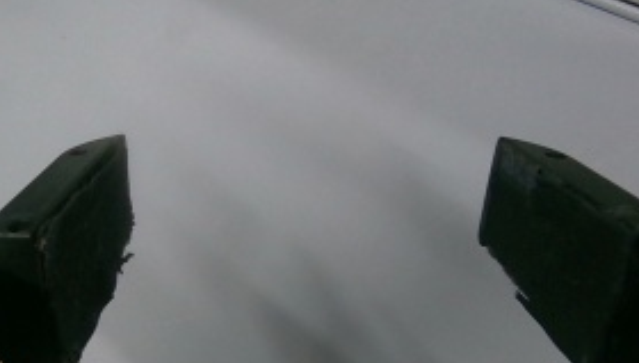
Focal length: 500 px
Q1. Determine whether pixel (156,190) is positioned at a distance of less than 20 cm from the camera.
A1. yes

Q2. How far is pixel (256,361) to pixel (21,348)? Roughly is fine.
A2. 9 cm

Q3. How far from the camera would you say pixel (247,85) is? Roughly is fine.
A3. 18 cm

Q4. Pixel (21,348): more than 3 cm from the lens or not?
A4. yes

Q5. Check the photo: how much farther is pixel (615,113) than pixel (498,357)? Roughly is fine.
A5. 3 cm

